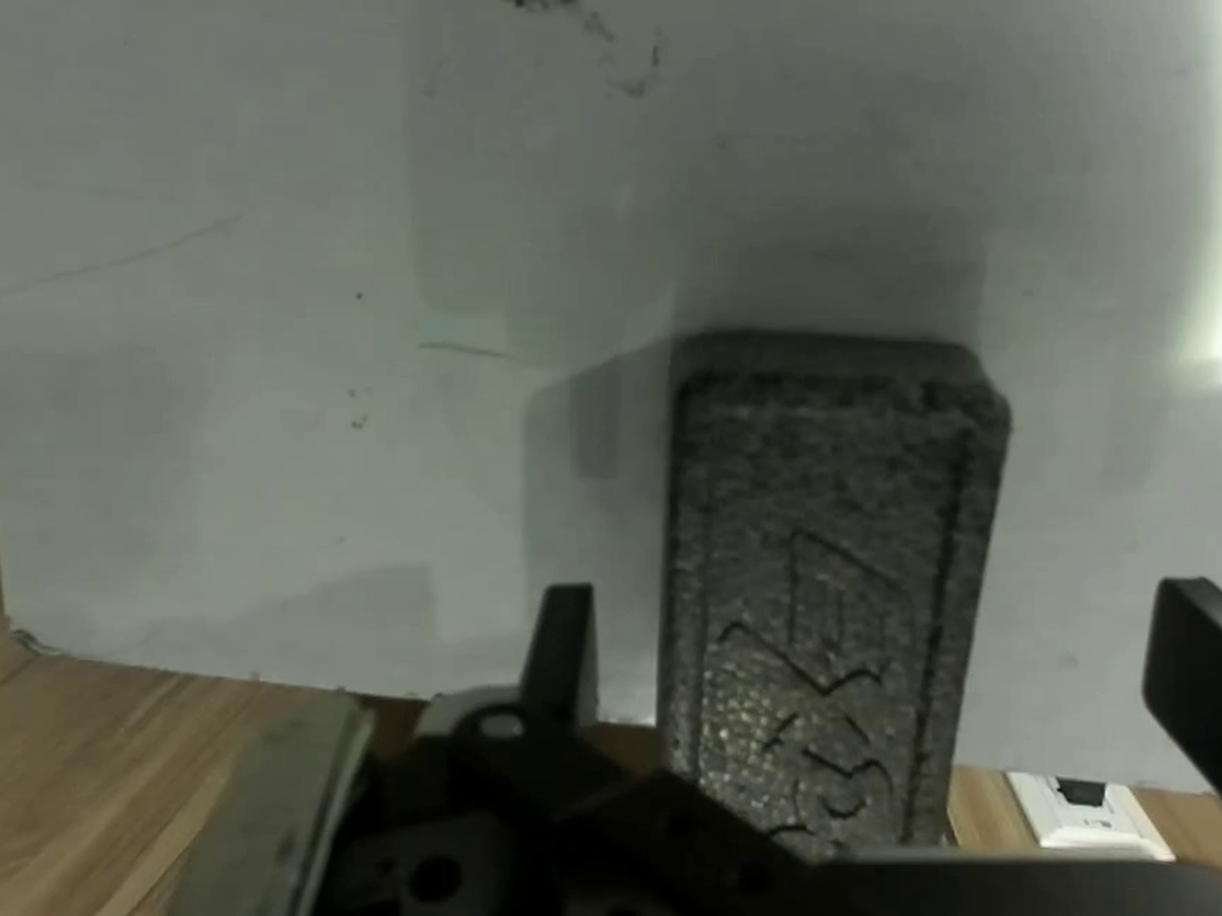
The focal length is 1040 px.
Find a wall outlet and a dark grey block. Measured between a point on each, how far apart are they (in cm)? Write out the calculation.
Wall outlet: pixel (1087, 815), depth ≈ 65.7 cm
Dark grey block: pixel (841, 431), depth ≈ 15.2 cm
Difference across the image ≈ 30.5 cm
Depth difference = 65.7 - 15.2 = 50.5 cm
Straight-line distance = √(difference across the image² + depth difference²) = √(30.5² + 50.5²) = 59.0 cm
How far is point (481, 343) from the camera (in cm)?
18.2
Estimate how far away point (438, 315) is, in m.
0.18
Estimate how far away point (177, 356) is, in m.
0.19
